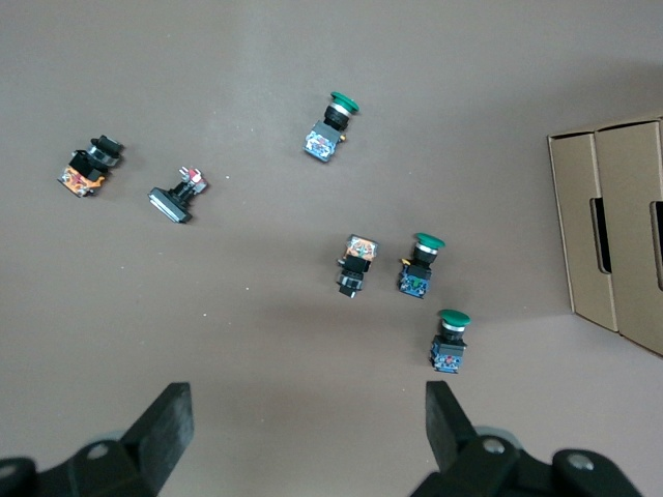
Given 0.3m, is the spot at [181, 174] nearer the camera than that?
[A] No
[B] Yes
A
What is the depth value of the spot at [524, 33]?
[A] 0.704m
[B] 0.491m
B
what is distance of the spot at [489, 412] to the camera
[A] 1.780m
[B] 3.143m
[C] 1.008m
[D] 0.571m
D
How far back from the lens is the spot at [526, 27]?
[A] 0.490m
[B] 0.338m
A
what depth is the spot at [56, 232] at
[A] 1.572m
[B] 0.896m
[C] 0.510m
C
